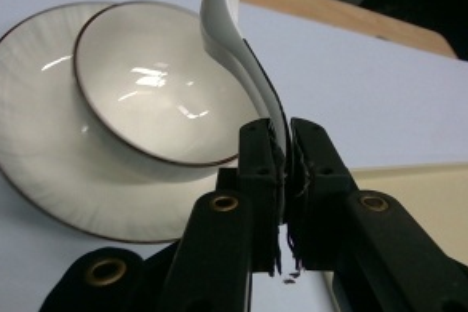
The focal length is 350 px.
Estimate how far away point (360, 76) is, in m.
0.44
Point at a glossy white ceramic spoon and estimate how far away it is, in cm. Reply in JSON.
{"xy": [226, 45], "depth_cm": 11.7}
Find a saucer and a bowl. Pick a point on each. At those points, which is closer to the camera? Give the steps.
Saucer: pixel (47, 138), depth: about 21.0 cm
Bowl: pixel (171, 103), depth: about 24.8 cm
Compare the depths: 21.0 < 24.8
Closer to the camera: saucer
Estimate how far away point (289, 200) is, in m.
0.09
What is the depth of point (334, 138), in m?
0.35
